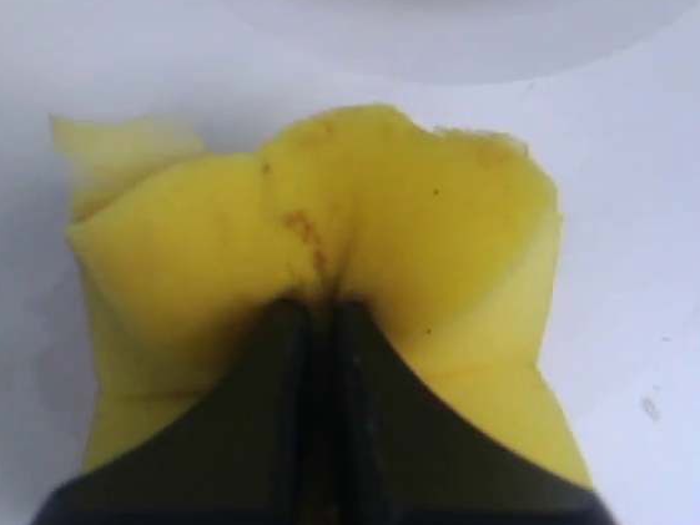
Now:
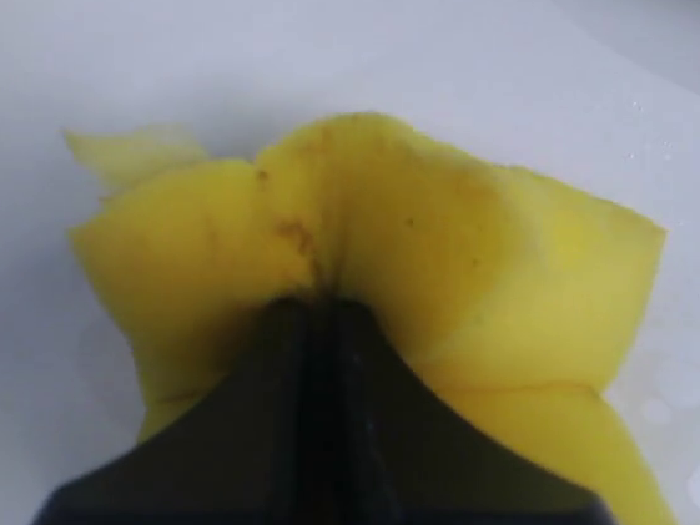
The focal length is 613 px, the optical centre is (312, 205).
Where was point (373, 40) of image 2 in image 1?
[7, 5]
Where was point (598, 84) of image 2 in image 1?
[205, 47]
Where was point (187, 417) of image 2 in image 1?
on the gripper
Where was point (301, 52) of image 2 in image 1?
out of view
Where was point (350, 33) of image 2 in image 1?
out of view
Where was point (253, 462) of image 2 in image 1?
on the gripper
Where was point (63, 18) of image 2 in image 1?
out of view
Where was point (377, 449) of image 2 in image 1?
on the gripper
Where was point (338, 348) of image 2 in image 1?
on the gripper
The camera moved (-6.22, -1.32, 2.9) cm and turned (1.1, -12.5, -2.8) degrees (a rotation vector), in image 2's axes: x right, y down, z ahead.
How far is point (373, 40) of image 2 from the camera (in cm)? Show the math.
Same point in image 1: (7, 5)
Lens distortion: small
Without the rotation = (7, 5) rotated by (-1.1, 12.5, 2.8) degrees = (170, 22)
Disparity in x = 170 - 373 = -203 px
Pixels from centre = 170 - 312 = -142 px
Depth = (focal length * move right - pixels from centre * move ahead) / disparity = (613 * (-6.22) - (-142) * 2.9) / (-203) = (-3812.86 - (-411.8)) / (-203) = -3401.06 / (-203) = 16.8 cm
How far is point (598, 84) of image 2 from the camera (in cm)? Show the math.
Same point in image 1: (205, 47)
Lens distortion: small
Without the rotation = (205, 47) rotated by (-1.1, 12.5, 2.8) degrees = (347, 60)
Disparity in x = 347 - 598 = -251 px
Pixels from centre = 347 - 312 = 35 px
Depth = (focal length * move right - pixels from centre * move ahead) / disparity = (613 * (-6.22) - 35 * 2.9) / (-251) = (-3812.86 - 101.5) / (-251) = -3914.36 / (-251) = 15.6 cm
